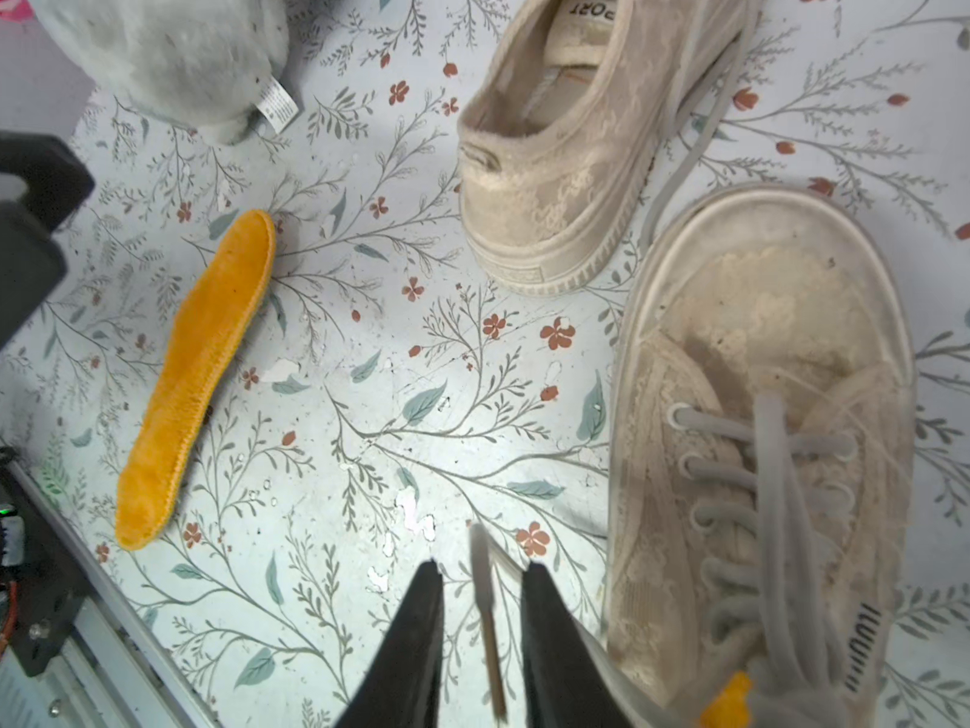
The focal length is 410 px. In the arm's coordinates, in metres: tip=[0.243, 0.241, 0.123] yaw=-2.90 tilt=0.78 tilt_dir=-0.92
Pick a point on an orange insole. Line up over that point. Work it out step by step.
Orange insole: pixel (730, 699)
Going straight down, the gripper lands at: (567, 525)
Error right in the picture: about 0.053 m
Error up in the picture: about -0.027 m
Picture right, in the arm's axes = (cos(yaw), sin(yaw)) = (cos(-2.90), sin(-2.90)) = (-0.971, -0.239)
Picture up, in the arm's axes = (-sin(yaw), cos(yaw)) = (0.239, -0.971)
Move = error right * picture right + error up * picture up = 0.053 * (-0.971, -0.239) + (-0.027) * (0.239, -0.971) = (-0.058, 0.014) m
New position = tip + move = (0.243, 0.241) + (-0.058, 0.014) = (0.185, 0.255) m
Distance to move = sqrt((-0.058)^2 + 0.014^2) = 0.060 m
Lined up to begin with (within 0.02 m)? 0.060 >= 0.02, so no
